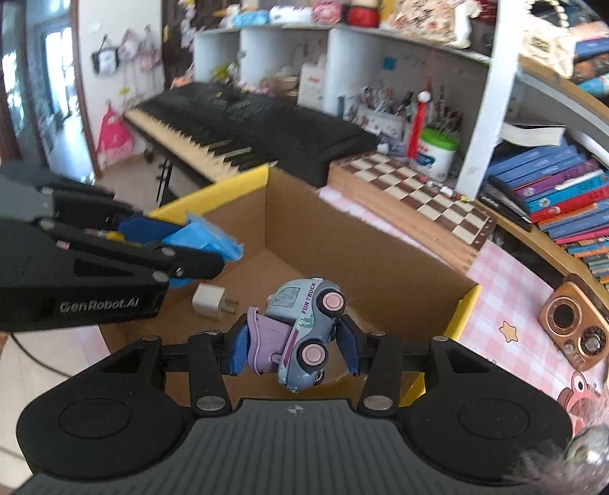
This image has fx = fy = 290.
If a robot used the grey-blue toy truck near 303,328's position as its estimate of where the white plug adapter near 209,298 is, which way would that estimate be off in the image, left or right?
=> Right
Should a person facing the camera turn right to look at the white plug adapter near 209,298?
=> Yes
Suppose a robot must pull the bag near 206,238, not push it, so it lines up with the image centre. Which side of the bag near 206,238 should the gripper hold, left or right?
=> Right
